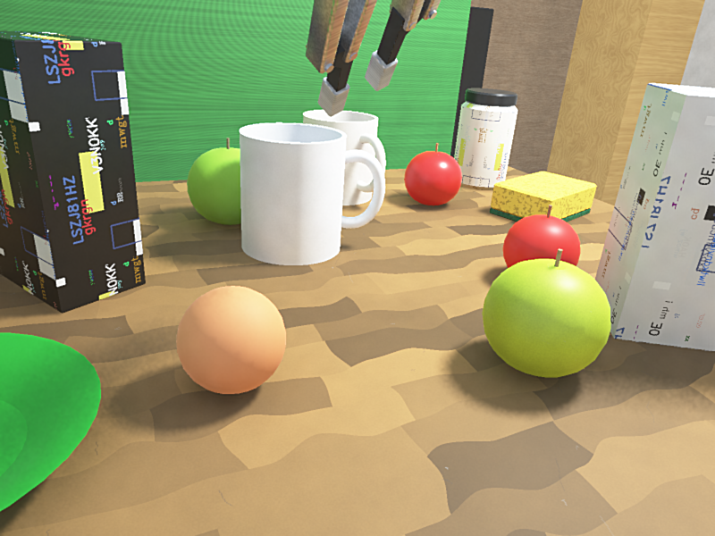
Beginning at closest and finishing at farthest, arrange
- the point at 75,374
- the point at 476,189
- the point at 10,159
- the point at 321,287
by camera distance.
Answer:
the point at 75,374 < the point at 10,159 < the point at 321,287 < the point at 476,189

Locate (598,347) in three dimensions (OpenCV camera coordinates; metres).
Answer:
(0.133, 0.044, 0.303)

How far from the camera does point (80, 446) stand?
0.829 ft

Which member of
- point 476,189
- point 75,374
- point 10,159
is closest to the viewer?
point 75,374

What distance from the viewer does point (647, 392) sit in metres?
0.322

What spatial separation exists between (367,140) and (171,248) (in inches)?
9.21

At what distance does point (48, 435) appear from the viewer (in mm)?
243

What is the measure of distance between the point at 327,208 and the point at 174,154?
440 mm

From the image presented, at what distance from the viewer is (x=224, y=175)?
19.21 inches

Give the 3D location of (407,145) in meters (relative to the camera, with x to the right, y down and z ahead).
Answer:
(0.087, -0.215, 0.957)

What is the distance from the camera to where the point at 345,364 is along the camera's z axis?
1.072 feet

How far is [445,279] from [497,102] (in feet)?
1.034

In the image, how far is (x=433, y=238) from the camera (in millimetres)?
533

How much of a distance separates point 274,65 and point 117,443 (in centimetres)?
67.0

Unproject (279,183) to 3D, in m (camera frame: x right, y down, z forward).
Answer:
(-0.061, -0.066, 0.425)

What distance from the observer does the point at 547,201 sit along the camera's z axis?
1.859ft

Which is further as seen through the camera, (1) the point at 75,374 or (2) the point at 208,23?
(2) the point at 208,23

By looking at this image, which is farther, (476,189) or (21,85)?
(476,189)

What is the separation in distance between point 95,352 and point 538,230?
1.053 ft

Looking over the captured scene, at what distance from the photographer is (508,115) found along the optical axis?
26.46 inches

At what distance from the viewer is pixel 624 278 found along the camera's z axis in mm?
371

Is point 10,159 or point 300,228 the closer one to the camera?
point 10,159

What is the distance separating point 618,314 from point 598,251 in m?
0.176
